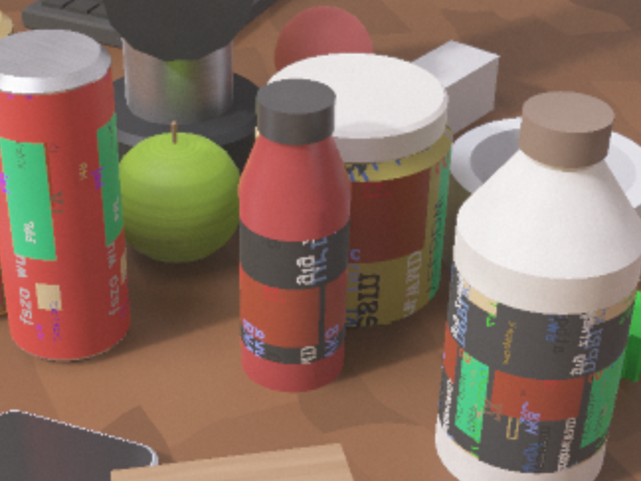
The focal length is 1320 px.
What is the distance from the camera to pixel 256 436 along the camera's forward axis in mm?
525

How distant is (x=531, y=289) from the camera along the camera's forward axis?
447 millimetres

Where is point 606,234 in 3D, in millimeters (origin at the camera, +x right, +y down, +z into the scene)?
(95, -2, 447)

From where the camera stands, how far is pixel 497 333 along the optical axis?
462mm

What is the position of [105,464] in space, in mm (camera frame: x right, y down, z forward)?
(-82, 86, 497)

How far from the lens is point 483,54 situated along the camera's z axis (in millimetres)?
757

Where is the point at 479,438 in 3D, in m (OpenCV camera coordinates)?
(0.059, 0.074, 0.490)

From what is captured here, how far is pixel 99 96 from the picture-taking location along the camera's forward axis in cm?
50.6

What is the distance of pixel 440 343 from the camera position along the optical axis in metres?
0.581

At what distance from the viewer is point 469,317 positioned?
47.0 centimetres

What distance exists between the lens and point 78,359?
55.8 centimetres

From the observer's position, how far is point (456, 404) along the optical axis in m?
0.494
